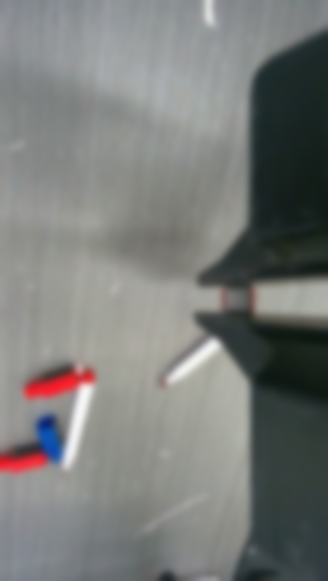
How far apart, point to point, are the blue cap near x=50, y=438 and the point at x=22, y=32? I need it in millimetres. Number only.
233
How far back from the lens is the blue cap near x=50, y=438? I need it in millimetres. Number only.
200
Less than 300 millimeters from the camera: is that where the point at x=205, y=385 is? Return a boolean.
true
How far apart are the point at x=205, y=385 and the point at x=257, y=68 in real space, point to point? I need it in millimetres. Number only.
215
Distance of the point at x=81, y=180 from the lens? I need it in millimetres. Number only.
168
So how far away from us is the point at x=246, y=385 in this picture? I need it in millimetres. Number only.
243
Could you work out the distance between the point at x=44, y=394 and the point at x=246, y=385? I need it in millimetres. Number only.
155
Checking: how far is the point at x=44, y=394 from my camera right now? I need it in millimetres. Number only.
189
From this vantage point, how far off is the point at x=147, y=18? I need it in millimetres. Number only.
152
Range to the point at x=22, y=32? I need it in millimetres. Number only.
142
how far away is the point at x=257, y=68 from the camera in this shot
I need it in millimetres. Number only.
172
